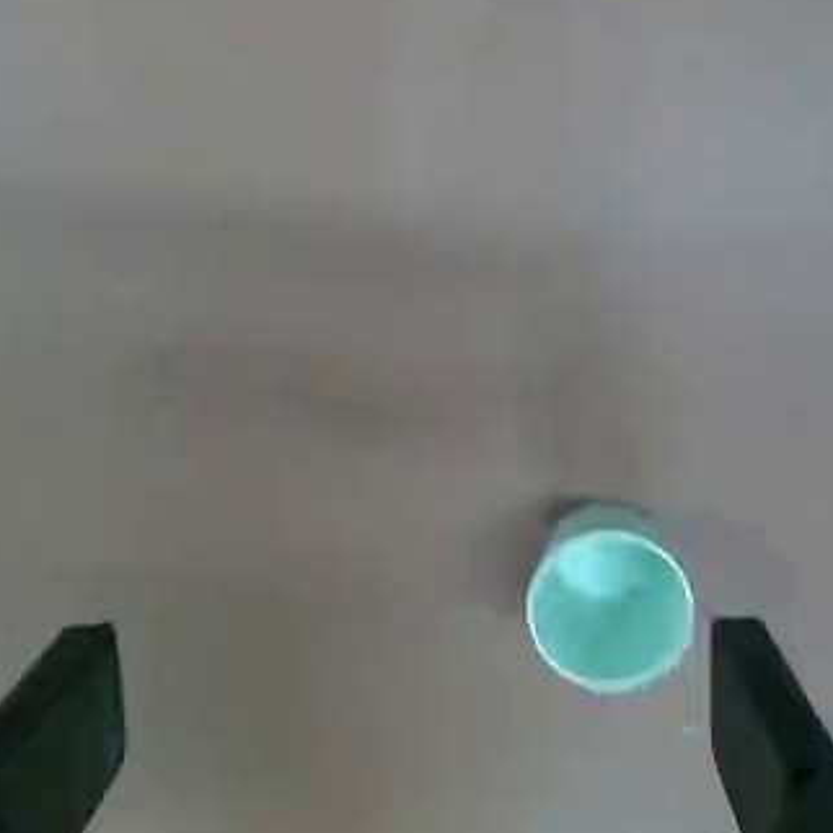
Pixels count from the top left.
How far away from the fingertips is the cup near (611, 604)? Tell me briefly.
My estimate: 408 millimeters.

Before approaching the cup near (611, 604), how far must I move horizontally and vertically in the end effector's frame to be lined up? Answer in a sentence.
Move 78 millimeters right and 165 millimeters down.

